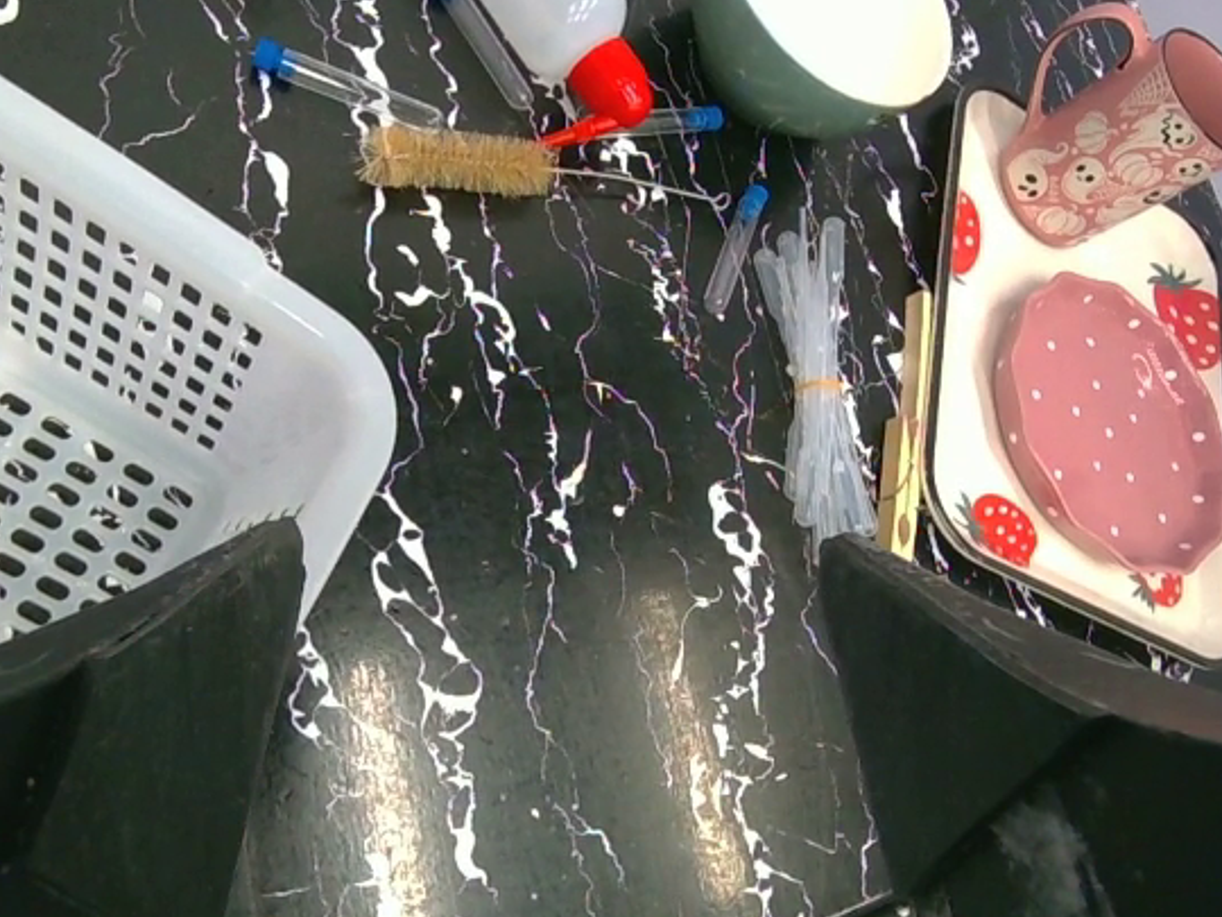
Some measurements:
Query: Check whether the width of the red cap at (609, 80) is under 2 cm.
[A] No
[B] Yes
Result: [A] No
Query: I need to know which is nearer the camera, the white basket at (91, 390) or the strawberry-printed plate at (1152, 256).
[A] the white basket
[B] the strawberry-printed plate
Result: [A] the white basket
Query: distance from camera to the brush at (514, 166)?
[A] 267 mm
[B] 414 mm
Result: [B] 414 mm
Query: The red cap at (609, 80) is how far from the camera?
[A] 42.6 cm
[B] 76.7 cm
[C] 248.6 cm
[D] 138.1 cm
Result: [A] 42.6 cm
